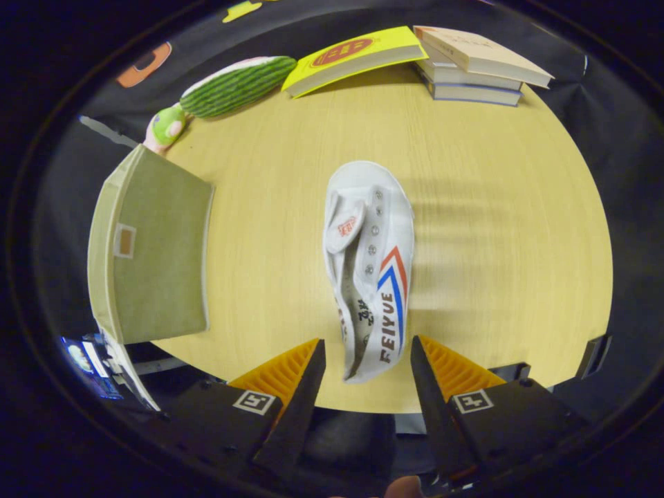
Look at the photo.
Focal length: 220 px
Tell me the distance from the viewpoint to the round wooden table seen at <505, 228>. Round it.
7 inches from the camera.
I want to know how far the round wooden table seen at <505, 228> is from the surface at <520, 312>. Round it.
About 4 inches.
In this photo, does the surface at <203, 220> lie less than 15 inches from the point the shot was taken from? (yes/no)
Yes.
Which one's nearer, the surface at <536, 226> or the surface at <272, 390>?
The closer one is the surface at <272, 390>.
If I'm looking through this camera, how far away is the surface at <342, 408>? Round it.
That's 8 inches.
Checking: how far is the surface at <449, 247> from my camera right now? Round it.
8 inches or so.
